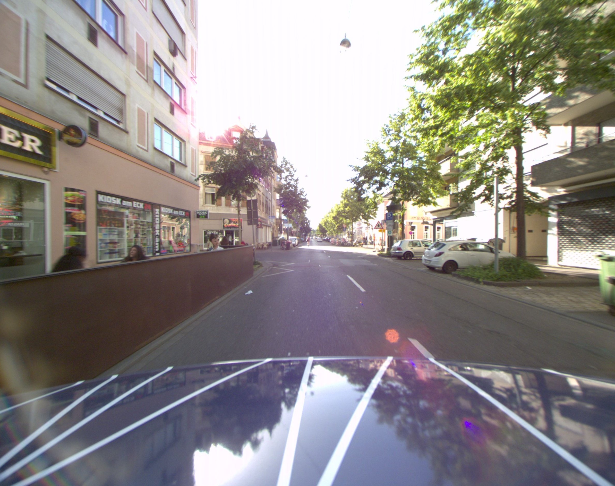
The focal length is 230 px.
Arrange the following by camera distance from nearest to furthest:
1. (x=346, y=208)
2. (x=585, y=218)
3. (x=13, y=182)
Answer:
(x=13, y=182) < (x=585, y=218) < (x=346, y=208)

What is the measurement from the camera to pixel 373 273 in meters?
11.3

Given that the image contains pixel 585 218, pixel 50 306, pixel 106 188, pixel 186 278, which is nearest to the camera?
pixel 50 306

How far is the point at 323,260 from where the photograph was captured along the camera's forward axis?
17.5m

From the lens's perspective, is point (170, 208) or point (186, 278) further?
point (170, 208)

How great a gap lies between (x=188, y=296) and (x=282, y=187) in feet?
100

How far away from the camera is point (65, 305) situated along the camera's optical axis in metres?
2.38

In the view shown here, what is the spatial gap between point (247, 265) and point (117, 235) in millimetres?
4610

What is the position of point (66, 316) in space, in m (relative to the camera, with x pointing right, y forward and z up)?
(-2.41, 2.41, -0.74)

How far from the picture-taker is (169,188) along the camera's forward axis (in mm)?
11210

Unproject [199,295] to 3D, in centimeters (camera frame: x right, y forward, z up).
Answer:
(-232, 513, -113)

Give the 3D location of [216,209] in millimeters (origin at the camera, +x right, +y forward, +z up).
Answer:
(-10273, 26702, 3774)

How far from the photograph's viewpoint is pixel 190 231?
13.2m

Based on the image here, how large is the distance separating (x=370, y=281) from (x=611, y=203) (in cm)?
1035

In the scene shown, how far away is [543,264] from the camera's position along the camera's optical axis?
13937mm

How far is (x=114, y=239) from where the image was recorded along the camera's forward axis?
822cm

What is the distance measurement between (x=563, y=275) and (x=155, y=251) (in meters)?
17.8

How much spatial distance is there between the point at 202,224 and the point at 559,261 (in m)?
28.4

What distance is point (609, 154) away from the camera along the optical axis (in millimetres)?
8414

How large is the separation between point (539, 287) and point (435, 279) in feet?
10.5

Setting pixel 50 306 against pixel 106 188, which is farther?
pixel 106 188

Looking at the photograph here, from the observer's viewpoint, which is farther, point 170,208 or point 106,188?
point 170,208

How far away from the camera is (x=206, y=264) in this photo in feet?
17.9
